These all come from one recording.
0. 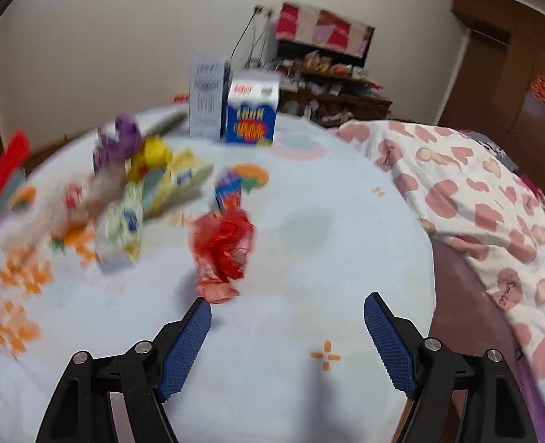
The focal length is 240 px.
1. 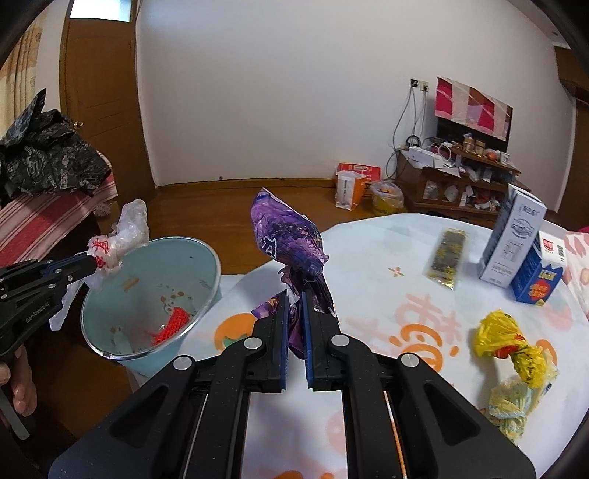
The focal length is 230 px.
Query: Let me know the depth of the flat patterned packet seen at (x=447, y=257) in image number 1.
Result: Roughly 252mm.
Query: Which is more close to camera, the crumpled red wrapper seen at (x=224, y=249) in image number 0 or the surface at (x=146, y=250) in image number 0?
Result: Looks like the crumpled red wrapper seen at (x=224, y=249) in image number 0.
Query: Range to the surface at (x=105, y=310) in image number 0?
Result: It's 146mm away.
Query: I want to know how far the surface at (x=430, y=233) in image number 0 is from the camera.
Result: Depth: 553mm.
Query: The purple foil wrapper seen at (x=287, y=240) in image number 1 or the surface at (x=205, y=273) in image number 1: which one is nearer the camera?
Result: It looks like the purple foil wrapper seen at (x=287, y=240) in image number 1 is nearer.
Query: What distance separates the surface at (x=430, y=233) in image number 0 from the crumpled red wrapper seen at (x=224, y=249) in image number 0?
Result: About 622mm, straight-line.
